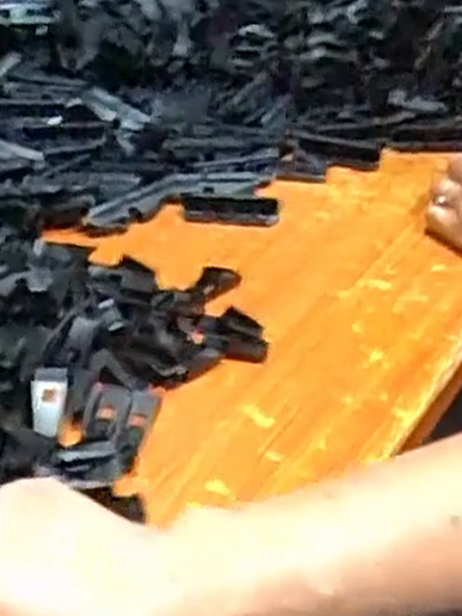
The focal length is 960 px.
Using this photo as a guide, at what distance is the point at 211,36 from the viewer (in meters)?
0.914

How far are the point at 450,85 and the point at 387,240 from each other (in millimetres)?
257

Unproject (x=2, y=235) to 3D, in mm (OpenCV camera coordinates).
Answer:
(-155, -49, 644)

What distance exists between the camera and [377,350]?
600 millimetres

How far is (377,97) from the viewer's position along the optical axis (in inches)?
34.19

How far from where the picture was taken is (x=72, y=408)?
0.534m

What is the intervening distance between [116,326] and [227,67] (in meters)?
0.389

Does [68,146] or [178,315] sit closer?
[178,315]

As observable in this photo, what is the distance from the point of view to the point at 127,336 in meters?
0.579

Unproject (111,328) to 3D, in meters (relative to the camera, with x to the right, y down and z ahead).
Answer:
(-0.072, 0.012, 0.581)

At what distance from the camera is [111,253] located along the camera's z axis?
65.8cm

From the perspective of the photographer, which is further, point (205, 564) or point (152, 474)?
point (152, 474)

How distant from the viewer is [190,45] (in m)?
0.903

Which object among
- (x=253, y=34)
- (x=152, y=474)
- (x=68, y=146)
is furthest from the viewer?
(x=253, y=34)

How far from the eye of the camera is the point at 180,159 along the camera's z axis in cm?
75.3

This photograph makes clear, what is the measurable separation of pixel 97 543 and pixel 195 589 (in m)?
0.040

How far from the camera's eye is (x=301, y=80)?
876 millimetres

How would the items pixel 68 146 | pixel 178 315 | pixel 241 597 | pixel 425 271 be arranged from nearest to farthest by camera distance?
pixel 241 597 < pixel 178 315 < pixel 425 271 < pixel 68 146

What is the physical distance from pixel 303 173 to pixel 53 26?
0.256m

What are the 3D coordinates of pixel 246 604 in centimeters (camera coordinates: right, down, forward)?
(0.5, 10.4, 35.8)

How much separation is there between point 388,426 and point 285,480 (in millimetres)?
71

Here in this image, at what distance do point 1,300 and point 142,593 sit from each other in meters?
0.255

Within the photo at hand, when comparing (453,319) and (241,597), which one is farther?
(453,319)
